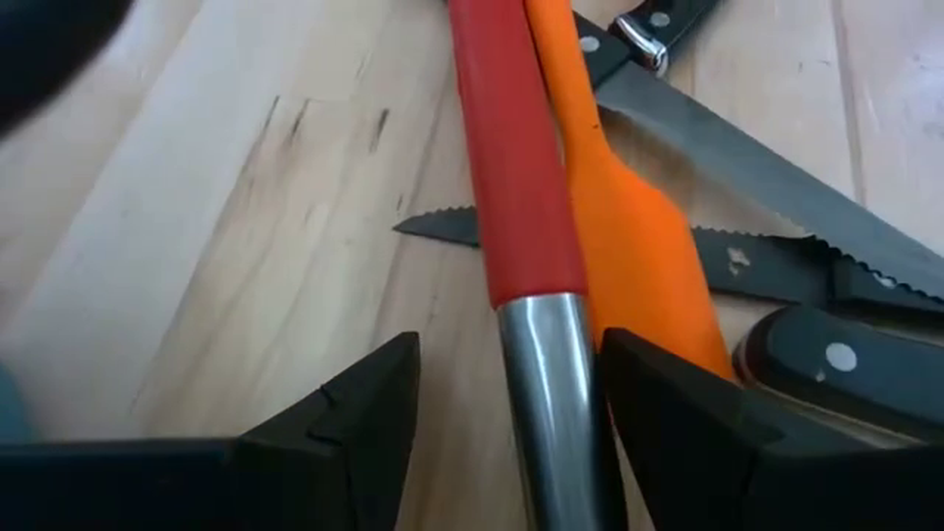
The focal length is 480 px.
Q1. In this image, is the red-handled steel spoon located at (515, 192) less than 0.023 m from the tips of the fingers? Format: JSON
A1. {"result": false}

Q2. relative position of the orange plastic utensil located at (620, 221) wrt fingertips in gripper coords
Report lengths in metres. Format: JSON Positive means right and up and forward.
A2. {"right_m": 0.024, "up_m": 0.027, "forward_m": 0.015}

